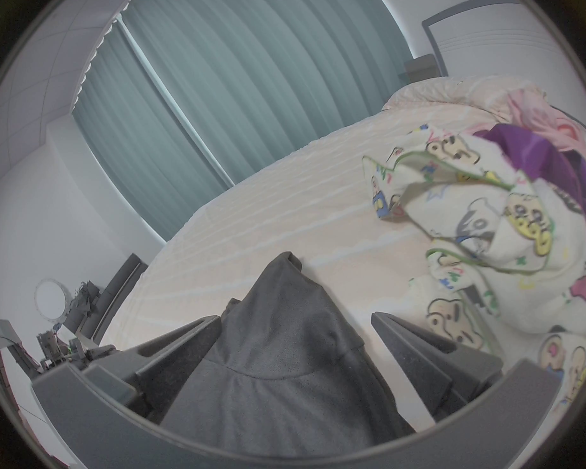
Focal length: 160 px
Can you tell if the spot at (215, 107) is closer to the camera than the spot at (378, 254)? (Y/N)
N.
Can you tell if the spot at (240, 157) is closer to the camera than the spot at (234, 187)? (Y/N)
N.
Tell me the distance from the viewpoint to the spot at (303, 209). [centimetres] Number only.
31.6
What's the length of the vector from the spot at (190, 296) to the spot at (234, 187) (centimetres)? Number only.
88.9
